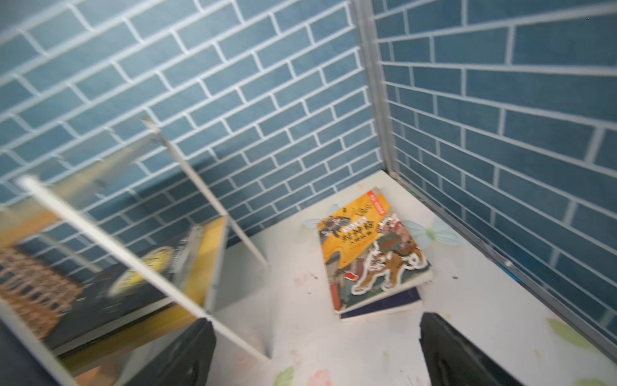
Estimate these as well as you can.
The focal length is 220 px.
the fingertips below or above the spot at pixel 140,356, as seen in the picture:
above
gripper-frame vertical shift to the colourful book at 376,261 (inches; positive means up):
-7.2
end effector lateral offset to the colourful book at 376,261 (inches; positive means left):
-4.6
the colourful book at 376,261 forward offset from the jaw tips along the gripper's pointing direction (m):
0.243
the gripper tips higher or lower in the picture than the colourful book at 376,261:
lower
